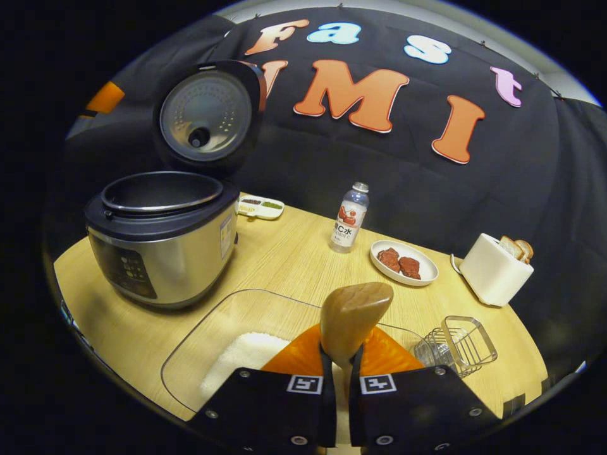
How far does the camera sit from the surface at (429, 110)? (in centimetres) 47.4 cm
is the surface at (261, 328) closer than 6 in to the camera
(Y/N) N
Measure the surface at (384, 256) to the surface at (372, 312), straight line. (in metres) 0.443 m
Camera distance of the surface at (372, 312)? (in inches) 3.2 in
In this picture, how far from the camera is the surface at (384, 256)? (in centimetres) 48.6 cm
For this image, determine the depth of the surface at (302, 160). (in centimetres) 69.2 cm
